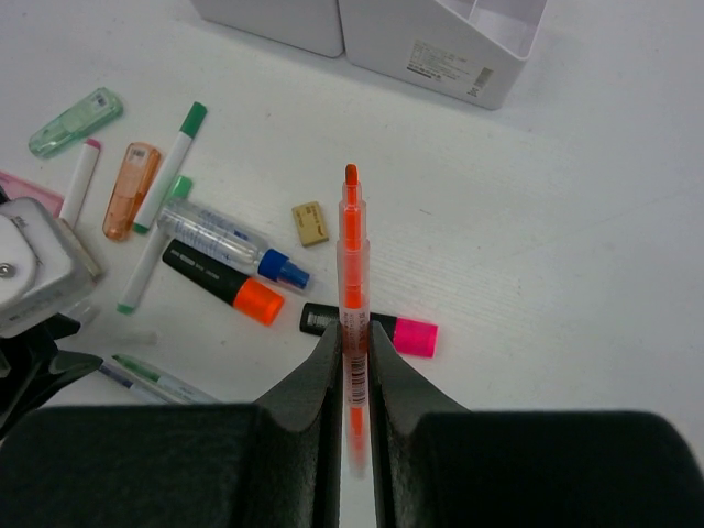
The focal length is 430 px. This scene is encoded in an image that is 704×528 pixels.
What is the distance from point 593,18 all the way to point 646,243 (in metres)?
0.206

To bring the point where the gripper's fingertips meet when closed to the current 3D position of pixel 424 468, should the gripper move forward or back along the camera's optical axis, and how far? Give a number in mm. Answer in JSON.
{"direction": "back", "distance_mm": 112}

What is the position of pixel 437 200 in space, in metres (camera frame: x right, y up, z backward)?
(0.063, 0.058, -0.357)

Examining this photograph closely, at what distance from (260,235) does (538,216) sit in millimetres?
226

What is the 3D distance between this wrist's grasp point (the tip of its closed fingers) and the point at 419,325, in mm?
185

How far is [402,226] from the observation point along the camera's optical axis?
0.355 m

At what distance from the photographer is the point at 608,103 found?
36.6 cm

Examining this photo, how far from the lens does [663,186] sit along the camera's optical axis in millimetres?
353

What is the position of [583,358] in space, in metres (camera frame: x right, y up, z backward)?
(0.173, -0.068, -0.333)

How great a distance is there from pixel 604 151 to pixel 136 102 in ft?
1.335

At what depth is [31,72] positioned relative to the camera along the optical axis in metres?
0.389

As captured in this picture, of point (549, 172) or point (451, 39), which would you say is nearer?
point (451, 39)

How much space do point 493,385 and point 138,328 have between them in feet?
0.941

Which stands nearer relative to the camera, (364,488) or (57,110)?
(364,488)

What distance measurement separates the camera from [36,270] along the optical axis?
0.158 meters

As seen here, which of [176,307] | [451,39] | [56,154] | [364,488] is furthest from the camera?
[56,154]

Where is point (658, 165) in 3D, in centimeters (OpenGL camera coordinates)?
(24.8, 8.8, -35.6)

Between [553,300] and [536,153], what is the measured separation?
0.124 m

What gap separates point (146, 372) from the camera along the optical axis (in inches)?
13.36

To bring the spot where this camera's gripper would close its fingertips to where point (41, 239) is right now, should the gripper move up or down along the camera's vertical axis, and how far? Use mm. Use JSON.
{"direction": "up", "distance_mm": 30}

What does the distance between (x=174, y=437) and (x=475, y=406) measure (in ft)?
1.075

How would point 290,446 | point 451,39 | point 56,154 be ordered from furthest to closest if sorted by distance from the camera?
point 56,154 > point 451,39 > point 290,446

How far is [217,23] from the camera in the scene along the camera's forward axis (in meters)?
0.390

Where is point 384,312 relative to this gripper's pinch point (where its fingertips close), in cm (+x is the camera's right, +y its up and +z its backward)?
(2.0, -1.5, -19.5)

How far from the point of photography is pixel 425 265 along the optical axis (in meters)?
0.349

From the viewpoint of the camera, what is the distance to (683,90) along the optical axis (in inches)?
14.37

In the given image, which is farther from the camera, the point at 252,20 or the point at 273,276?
the point at 252,20
